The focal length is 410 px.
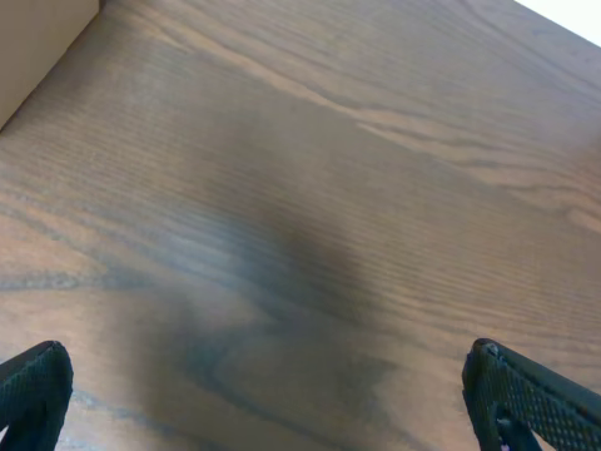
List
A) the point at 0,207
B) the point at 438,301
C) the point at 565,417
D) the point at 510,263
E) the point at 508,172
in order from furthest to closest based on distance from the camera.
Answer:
1. the point at 508,172
2. the point at 510,263
3. the point at 438,301
4. the point at 0,207
5. the point at 565,417

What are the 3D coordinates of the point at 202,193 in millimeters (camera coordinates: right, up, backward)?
(-63, 20, -255)

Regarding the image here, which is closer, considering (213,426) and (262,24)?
(213,426)

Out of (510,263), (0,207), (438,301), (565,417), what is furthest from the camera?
(510,263)

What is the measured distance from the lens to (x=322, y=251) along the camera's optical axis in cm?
27.4

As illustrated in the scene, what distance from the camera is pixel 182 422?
0.198m

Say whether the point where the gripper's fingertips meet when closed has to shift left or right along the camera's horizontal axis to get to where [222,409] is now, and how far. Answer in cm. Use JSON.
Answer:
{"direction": "left", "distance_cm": 3.2}

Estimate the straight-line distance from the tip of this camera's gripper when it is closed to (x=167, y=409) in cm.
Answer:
13.1

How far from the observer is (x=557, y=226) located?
1.276ft

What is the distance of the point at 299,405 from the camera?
0.226m

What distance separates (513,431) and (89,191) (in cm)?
22.6

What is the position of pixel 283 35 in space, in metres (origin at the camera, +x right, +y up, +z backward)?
(-0.015, 0.165, -0.352)

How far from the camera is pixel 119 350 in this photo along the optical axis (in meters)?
0.199

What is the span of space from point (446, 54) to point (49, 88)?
15.04 inches

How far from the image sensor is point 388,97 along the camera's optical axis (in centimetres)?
37.2

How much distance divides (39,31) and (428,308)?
299mm

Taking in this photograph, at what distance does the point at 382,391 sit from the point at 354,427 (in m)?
0.029

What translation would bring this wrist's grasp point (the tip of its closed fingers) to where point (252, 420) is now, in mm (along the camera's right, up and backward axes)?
(-17, -68, -118)

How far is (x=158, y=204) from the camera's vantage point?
0.240m

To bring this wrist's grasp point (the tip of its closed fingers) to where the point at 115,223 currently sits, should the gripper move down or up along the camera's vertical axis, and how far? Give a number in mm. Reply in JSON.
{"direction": "up", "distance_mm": 35}

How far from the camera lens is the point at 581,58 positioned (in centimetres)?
56.8

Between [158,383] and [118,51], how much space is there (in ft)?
0.734

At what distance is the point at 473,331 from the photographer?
297mm

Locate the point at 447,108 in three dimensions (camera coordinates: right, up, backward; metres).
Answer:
(0.139, 0.112, -0.400)

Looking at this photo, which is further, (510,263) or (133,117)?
(510,263)

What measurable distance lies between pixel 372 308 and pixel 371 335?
1.7cm

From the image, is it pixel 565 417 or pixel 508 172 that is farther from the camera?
pixel 508 172
